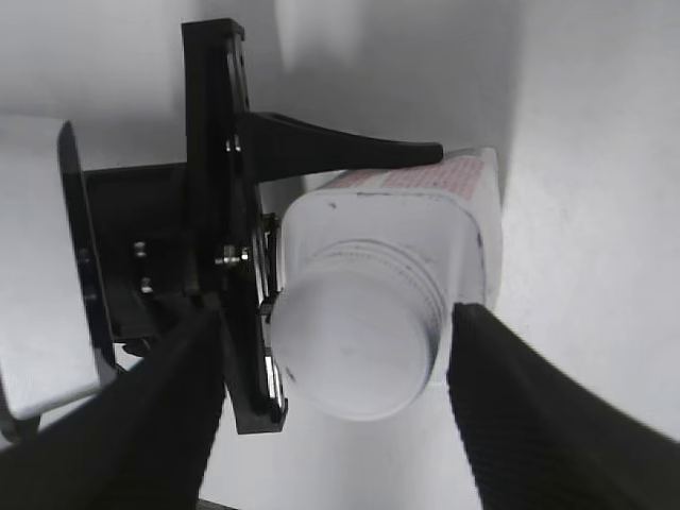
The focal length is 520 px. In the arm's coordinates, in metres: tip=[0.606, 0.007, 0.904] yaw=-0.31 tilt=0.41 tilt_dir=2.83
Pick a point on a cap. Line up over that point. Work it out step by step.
Cap: at (356, 346)
Spot straight below the gripper: (338, 343)
Offset right in the picture ≈ 0.004 m
Offset up in the picture ≈ -0.001 m
Picture right, in the arm's axes = (cos(yaw), sin(yaw)) = (cos(-0.31), sin(-0.31)) = (0.952, -0.305)
Picture up, in the arm's axes = (-sin(yaw), cos(yaw)) = (0.305, 0.952)
Move = offset right × picture right + offset up × picture up = 0.004 × (0.952, -0.305) + (-0.001) × (0.305, 0.952) = (0.004, -0.002) m
New position = tip + move = (0.606, 0.007) + (0.004, -0.002) = (0.610, 0.005) m
Length of the move = √(0.004² + (-0.002)²) = 0.004 m
Lined up to begin with (within 0.02 m)? 0.004 < 0.02, so yes
